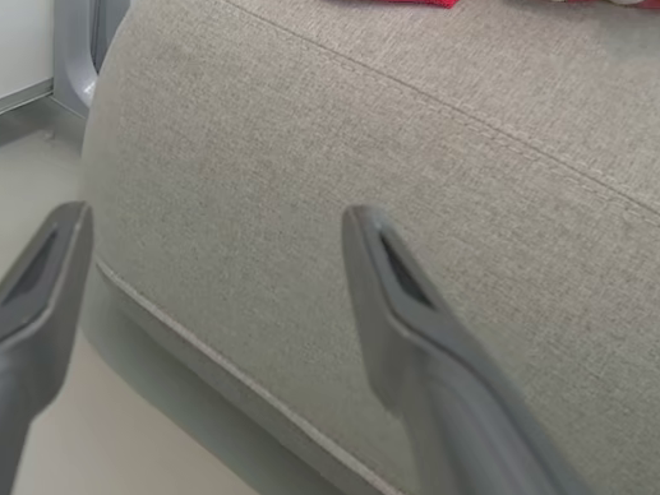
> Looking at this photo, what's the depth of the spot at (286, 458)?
~19.6 in
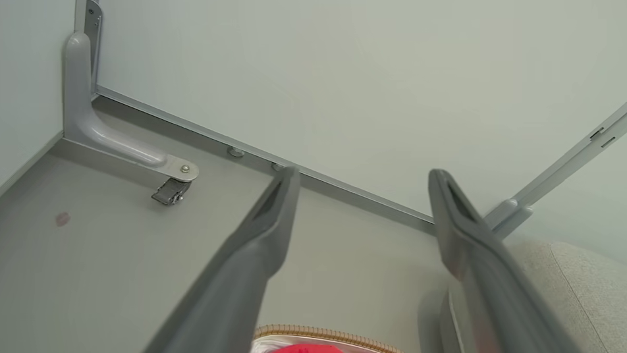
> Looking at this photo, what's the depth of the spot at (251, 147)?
~28.0 in
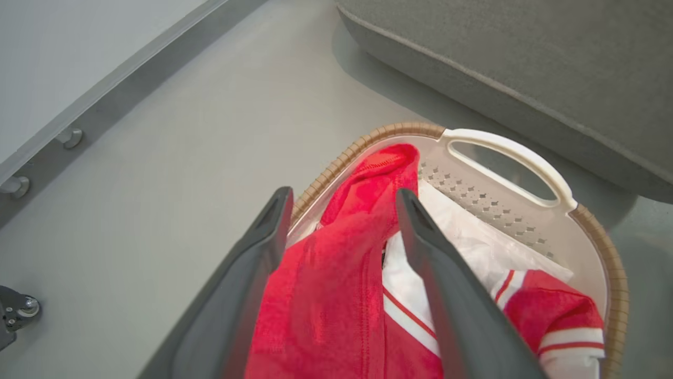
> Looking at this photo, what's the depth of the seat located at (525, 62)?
~9.7 in
